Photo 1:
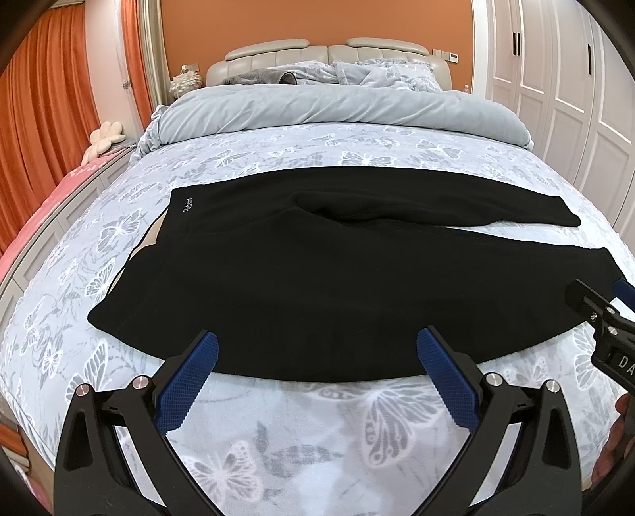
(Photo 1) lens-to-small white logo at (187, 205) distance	39.9 centimetres
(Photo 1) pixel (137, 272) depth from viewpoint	27.5 centimetres
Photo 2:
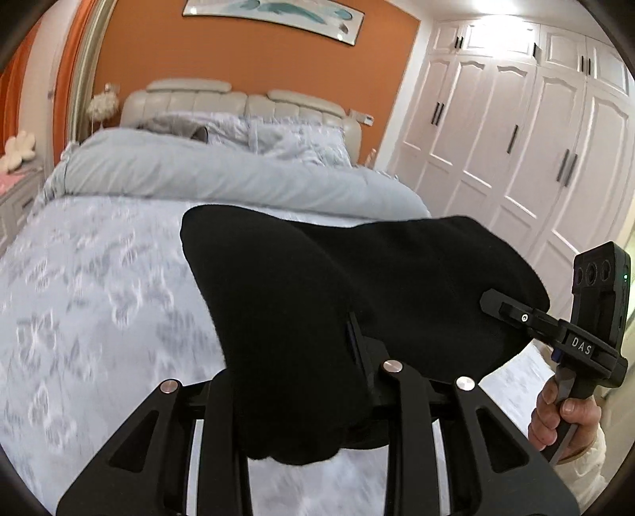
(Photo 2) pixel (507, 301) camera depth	14.2 centimetres
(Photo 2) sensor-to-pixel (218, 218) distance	14.8 centimetres
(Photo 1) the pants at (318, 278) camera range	25.4 centimetres
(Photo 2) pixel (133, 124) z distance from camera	83.3 centimetres
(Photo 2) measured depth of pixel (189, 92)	123.5 centimetres
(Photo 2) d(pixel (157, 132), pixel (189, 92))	63.8 centimetres
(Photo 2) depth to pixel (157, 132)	89.5 centimetres
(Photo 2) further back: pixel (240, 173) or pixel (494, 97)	pixel (494, 97)
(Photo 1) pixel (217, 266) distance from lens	27.5 centimetres
